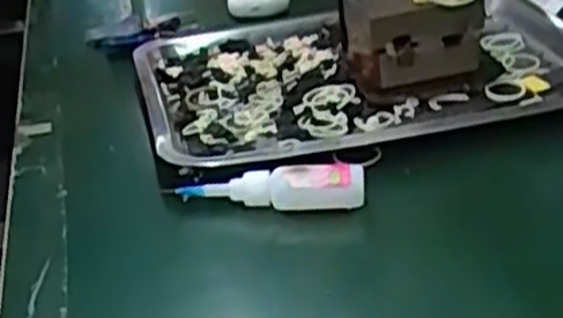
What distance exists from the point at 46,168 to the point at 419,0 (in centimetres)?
29.0

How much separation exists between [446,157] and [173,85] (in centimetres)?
23.9

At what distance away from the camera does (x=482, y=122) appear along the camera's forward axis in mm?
613

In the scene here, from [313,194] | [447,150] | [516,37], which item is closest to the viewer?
[313,194]

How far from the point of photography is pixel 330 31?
2.636 ft

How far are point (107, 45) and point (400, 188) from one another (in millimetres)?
378

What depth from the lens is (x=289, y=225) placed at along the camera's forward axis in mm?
576

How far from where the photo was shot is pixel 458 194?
611 mm

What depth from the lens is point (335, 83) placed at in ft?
2.272

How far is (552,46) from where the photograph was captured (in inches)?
28.54

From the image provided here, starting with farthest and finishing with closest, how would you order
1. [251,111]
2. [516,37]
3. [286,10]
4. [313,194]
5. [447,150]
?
[286,10], [516,37], [251,111], [447,150], [313,194]

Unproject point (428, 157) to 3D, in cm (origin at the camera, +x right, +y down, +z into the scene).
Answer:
(9.9, -0.1, 60.2)

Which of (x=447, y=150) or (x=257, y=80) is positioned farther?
(x=257, y=80)

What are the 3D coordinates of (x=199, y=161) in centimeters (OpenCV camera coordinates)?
(-5.5, 0.2, 59.2)

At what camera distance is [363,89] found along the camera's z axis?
26.12 inches

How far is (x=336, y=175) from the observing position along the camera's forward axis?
1.789 ft

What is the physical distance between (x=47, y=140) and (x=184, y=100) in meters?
0.116

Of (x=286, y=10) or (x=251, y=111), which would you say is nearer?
(x=251, y=111)

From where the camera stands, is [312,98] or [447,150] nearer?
[447,150]

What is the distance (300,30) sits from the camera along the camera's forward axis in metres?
0.803

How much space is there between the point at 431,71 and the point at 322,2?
213mm

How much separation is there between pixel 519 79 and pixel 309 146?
186 millimetres

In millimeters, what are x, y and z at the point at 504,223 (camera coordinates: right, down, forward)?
(159, 46, 637)
